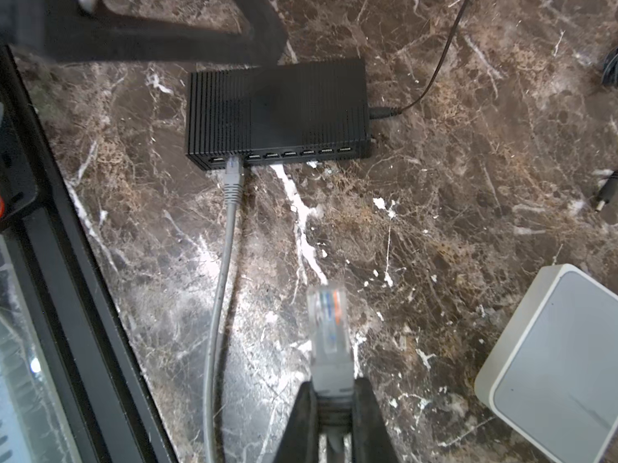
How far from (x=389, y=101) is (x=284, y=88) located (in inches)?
3.44

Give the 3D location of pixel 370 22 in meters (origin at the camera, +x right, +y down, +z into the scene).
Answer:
(0.056, -0.174, 0.246)

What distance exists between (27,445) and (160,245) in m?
0.16

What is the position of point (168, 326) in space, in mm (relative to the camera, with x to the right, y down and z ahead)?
(-106, 69, 226)

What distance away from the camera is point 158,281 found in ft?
0.77

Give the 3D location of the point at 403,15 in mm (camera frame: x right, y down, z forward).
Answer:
(85, -181, 243)

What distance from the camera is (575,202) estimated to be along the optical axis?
0.633 ft

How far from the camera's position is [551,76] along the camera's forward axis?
213mm

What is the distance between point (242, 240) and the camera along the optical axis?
22.9 centimetres

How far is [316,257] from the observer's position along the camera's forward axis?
0.22m

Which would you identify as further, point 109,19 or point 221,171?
point 221,171

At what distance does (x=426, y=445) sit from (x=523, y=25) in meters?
0.32

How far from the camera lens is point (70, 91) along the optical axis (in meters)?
0.28

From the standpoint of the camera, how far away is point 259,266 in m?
0.22

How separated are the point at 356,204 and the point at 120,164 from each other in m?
0.21

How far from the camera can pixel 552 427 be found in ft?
0.50

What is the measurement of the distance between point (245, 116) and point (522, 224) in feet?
0.73

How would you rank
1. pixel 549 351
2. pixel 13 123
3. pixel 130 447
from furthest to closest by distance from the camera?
1. pixel 13 123
2. pixel 130 447
3. pixel 549 351

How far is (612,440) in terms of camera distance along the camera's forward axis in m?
0.16

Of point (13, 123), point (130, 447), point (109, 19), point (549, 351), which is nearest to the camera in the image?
point (109, 19)

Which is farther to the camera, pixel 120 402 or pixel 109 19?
pixel 120 402

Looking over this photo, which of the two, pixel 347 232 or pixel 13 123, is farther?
pixel 13 123

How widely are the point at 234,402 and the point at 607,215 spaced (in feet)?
1.00
